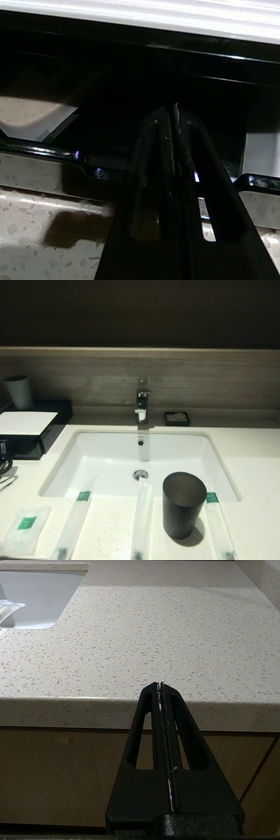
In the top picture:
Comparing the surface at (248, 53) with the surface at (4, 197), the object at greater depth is the surface at (4, 197).
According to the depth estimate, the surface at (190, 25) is 107 millimeters from the camera.
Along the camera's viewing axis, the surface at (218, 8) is 109 millimeters out.
